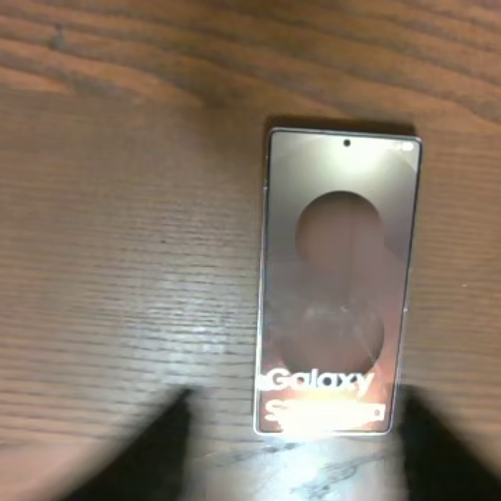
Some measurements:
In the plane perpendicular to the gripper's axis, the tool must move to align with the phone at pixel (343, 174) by 2.3 cm right and 0.7 cm up.
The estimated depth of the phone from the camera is 22.4 cm.
